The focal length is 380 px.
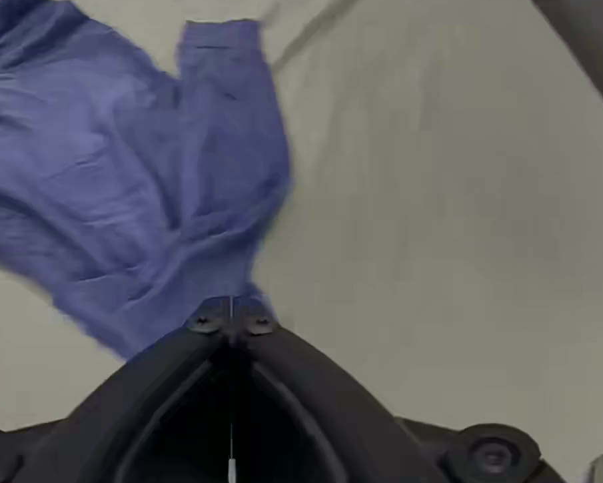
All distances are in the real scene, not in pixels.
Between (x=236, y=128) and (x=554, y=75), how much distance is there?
531 mm

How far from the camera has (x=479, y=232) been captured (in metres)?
0.34

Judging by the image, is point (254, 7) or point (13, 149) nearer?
point (13, 149)

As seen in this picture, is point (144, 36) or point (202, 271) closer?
point (202, 271)

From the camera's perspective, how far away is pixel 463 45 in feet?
1.50

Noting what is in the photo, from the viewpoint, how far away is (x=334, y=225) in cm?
30.3

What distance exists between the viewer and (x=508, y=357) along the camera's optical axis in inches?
11.65

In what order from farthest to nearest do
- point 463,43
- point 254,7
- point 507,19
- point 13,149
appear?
point 507,19 → point 463,43 → point 254,7 → point 13,149

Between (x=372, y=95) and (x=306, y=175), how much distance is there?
0.432ft

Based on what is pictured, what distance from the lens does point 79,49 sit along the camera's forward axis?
299 mm

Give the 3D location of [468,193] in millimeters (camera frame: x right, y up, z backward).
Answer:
(163, 38, -351)

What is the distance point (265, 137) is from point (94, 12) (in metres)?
0.26

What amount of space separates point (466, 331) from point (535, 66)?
448 millimetres

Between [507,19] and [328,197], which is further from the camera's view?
[507,19]

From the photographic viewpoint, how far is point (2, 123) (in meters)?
0.25

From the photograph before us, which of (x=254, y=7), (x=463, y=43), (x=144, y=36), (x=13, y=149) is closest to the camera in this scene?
(x=13, y=149)

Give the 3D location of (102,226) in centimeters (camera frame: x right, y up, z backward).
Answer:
(-14.3, 0.5, -25.1)

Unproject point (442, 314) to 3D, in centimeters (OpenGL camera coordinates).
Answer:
(11.3, -6.2, -29.7)

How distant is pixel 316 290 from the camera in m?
0.28

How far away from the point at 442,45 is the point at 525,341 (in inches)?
14.64

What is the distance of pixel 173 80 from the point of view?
31.6 centimetres

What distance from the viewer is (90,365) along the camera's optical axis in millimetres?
221

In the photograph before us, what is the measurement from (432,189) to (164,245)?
23.9cm
